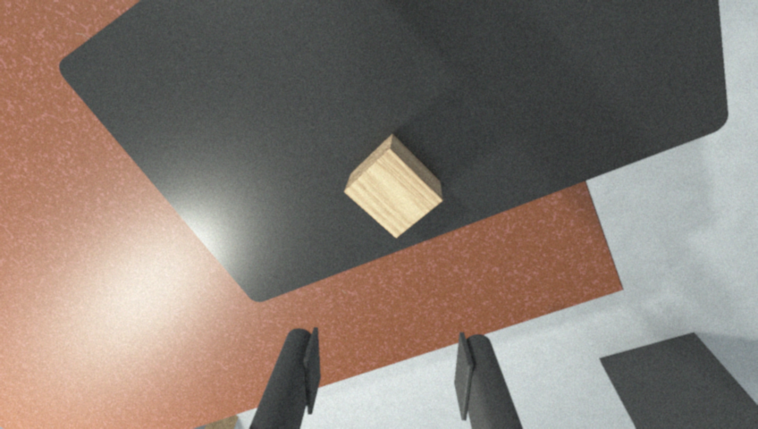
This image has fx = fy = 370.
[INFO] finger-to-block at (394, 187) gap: 21 cm.
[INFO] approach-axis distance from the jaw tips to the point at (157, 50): 24 cm.
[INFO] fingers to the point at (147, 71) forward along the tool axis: 25 cm.
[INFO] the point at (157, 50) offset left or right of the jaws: Left: 21 cm.
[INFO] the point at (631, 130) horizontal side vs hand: Right.
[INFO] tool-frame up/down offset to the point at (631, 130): Up: 5 cm.
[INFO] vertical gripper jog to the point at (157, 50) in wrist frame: Up: 12 cm.
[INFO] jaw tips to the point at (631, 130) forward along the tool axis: 23 cm.
